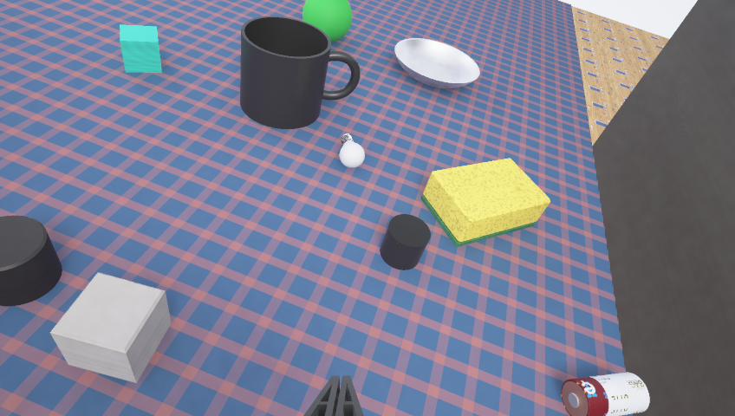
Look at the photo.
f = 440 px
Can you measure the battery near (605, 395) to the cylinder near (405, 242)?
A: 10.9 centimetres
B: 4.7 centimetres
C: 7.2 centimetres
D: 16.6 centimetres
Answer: D: 16.6 centimetres
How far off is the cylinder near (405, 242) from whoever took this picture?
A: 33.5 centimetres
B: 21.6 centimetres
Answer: A: 33.5 centimetres
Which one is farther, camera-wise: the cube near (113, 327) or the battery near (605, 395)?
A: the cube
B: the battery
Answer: B: the battery
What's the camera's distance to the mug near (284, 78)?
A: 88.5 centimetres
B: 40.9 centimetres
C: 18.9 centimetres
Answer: B: 40.9 centimetres
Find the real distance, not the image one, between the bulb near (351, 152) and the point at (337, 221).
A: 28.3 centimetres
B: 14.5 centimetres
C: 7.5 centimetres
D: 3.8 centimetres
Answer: C: 7.5 centimetres
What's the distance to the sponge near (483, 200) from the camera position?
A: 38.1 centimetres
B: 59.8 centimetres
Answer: A: 38.1 centimetres
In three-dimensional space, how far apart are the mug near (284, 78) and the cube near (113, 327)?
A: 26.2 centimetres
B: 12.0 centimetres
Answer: A: 26.2 centimetres
